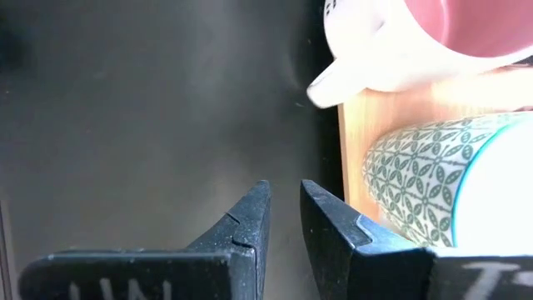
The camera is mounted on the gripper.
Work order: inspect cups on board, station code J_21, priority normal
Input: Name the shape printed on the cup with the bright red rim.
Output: Leaf-like shapes, but the rim is blue.
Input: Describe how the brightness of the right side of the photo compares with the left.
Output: Right side much brighter, partly overexposed
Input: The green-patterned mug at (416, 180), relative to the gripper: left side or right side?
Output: Right
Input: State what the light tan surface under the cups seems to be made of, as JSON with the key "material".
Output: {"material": "wood"}
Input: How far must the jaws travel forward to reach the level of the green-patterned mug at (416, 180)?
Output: 1.0 in
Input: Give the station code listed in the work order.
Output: The station code is J_21.
